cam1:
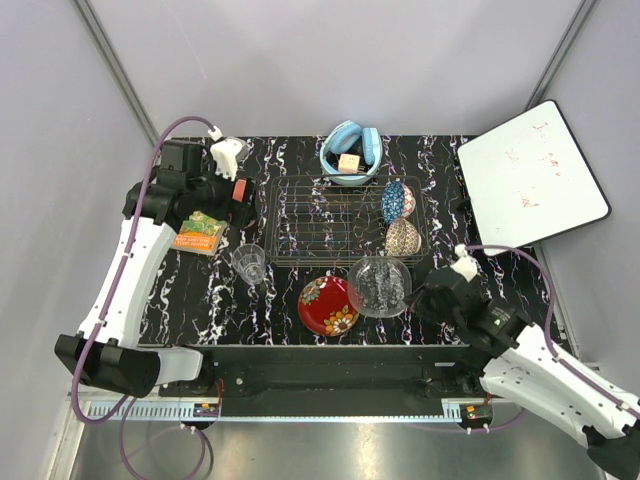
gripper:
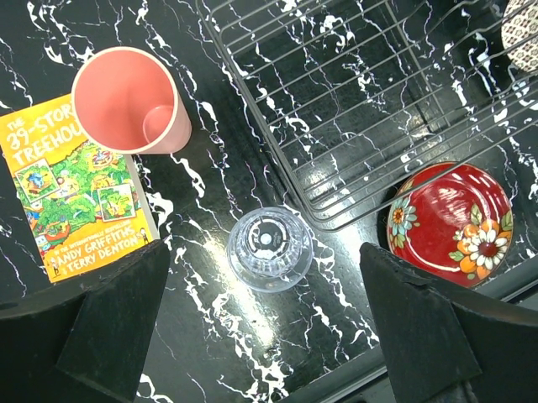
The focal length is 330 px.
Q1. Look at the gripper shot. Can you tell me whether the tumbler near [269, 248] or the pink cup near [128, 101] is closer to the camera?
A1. The pink cup is closer to the camera.

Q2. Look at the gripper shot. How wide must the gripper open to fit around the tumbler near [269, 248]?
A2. Best guess: 0.10 meters.

